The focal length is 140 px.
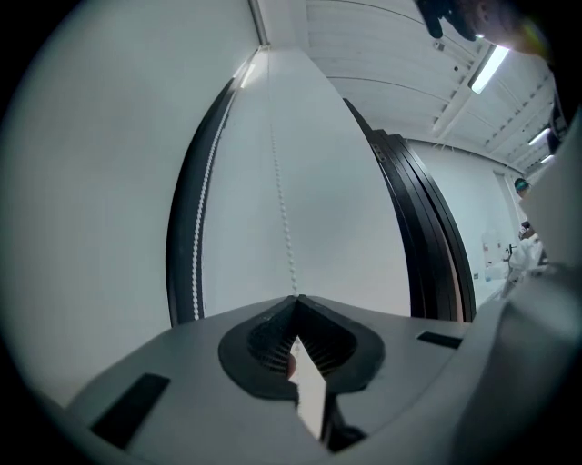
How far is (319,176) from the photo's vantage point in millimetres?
158

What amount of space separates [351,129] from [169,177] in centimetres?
26.8

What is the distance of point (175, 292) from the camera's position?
4.51 inches

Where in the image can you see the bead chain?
[285,227]

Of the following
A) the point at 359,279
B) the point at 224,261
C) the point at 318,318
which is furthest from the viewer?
the point at 224,261

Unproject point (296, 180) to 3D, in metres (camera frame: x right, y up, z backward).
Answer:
(0.005, 0.062, -0.159)

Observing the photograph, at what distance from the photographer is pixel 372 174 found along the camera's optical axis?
0.151 metres

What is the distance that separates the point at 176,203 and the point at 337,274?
0.207m

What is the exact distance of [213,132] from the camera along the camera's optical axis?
0.588 feet

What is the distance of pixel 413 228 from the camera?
0.616 feet

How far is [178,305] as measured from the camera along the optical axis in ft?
0.372

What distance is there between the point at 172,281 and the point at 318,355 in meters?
0.157

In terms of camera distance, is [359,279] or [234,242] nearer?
[359,279]

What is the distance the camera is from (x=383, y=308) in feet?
0.376

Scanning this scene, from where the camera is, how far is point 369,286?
12.2 centimetres

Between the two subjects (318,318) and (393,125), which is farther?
(393,125)

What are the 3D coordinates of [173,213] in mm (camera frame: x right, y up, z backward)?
(-144, 22, -135)

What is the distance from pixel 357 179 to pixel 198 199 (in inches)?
7.89
